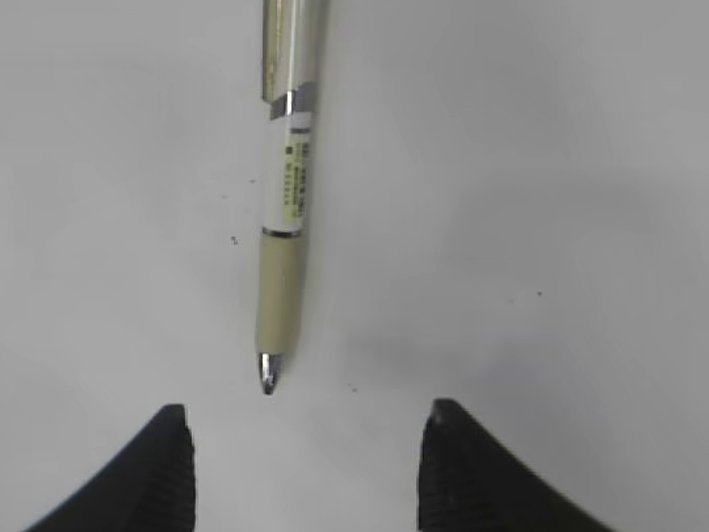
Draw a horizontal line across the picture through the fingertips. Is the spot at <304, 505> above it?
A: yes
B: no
B
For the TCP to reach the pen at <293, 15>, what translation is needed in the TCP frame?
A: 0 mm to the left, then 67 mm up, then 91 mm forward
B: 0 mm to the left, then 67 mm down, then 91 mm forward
A
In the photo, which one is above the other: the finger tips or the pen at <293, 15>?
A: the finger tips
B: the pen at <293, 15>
B
